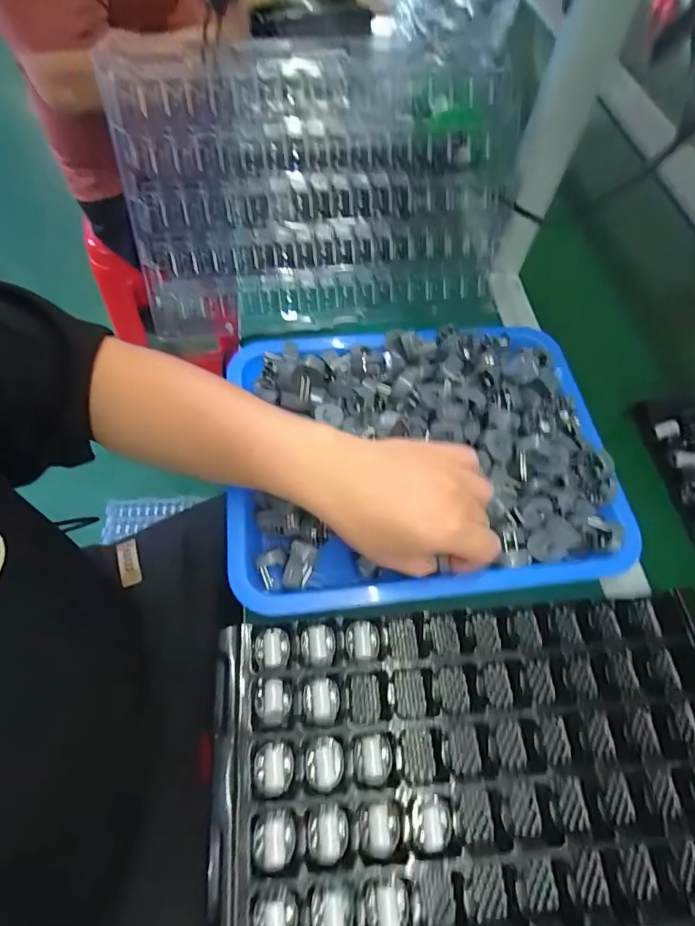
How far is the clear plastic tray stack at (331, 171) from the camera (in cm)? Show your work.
Edge pixels: (107, 120), (518, 120)
Actual span ≈ 42.2 cm
Span in the image = 518 − 107 = 411 px
Focal length ≈ 480 px
Distance = focal length × actual span ÷ span in the image = 480 × 42.2 ÷ 411 = 49.3 cm
